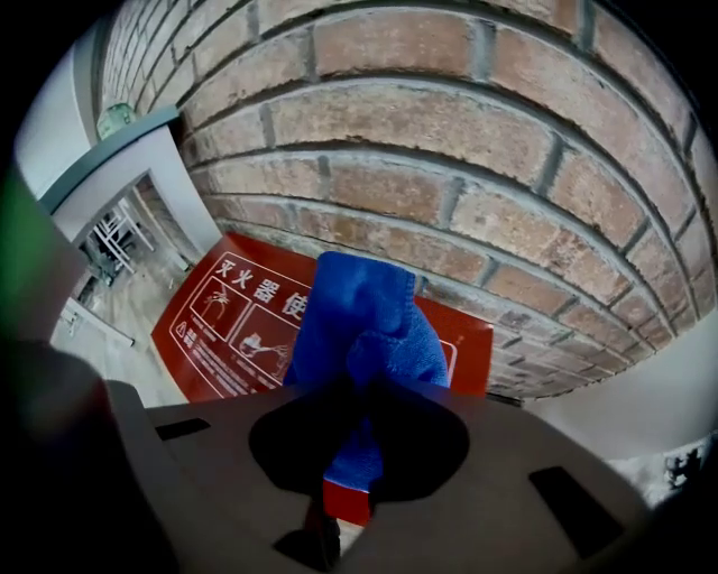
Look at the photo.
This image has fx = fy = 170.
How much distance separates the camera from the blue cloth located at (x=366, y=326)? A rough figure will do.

Roughly 0.11 m.

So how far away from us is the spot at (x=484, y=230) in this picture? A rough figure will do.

That's 0.13 m.

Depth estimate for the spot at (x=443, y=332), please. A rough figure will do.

I'd say 0.13 m.

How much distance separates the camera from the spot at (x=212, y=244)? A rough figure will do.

I'd say 0.27 m.

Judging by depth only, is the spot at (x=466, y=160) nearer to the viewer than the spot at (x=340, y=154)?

yes

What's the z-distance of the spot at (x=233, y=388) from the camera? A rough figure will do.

Roughly 0.11 m from the viewpoint.

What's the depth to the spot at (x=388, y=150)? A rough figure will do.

Estimated at 0.11 m.

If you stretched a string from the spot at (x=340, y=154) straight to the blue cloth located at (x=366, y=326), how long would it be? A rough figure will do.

Just about 0.15 m.

